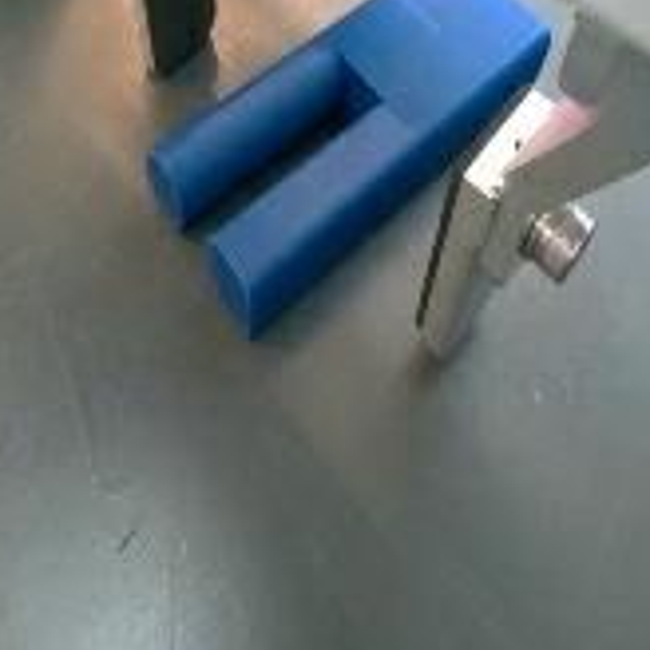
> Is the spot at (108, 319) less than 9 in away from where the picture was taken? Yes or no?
yes
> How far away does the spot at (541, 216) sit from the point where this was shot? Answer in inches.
The camera is 4.4 in from the spot at (541, 216).
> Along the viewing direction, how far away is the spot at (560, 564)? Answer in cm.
Roughly 12.3 cm from the viewpoint.
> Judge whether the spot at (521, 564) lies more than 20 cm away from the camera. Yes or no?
no
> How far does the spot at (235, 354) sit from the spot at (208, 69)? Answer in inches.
Around 2.6 in.
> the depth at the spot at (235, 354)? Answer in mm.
The spot at (235, 354) sits about 131 mm away.
